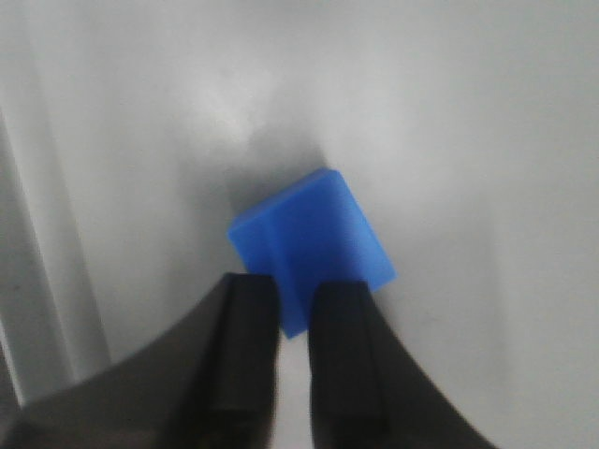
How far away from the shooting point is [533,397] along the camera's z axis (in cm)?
17.6

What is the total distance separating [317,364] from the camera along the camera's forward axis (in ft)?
0.274

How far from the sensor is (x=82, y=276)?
0.534 ft

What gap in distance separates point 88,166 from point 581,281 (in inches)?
7.19

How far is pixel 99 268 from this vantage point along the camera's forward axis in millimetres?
163

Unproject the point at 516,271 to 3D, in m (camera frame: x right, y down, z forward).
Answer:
(0.083, 0.025, 0.174)

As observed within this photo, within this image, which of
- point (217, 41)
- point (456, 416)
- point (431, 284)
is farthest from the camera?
point (431, 284)

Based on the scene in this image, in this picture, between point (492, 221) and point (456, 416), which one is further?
point (492, 221)

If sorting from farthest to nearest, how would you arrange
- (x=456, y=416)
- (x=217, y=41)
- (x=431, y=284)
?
(x=431, y=284)
(x=217, y=41)
(x=456, y=416)

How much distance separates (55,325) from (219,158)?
84 mm

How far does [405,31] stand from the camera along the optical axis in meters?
0.159

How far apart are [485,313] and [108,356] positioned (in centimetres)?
14.1

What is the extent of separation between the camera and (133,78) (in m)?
0.156

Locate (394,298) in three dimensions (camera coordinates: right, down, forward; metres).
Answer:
(0.038, 0.035, 0.174)

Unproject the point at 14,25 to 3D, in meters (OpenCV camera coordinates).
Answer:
(-0.092, -0.059, 0.153)

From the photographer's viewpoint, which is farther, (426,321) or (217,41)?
(426,321)

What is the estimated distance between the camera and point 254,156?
0.526ft

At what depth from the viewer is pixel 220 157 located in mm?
160

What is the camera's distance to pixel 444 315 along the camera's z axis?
0.580ft

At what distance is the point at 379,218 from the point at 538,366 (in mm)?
84

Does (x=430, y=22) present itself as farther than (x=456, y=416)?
Yes

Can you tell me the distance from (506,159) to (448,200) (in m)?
0.026
